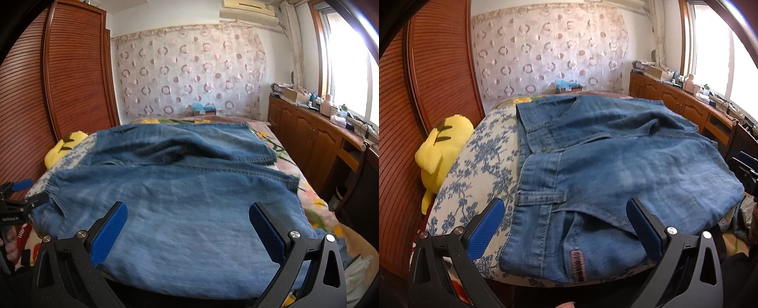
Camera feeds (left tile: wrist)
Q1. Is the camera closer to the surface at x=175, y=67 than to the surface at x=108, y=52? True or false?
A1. false

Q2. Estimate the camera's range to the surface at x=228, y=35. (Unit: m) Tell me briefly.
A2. Estimated at 1.59 m.

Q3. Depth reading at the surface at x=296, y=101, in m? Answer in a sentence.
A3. The camera is 1.32 m from the surface at x=296, y=101.

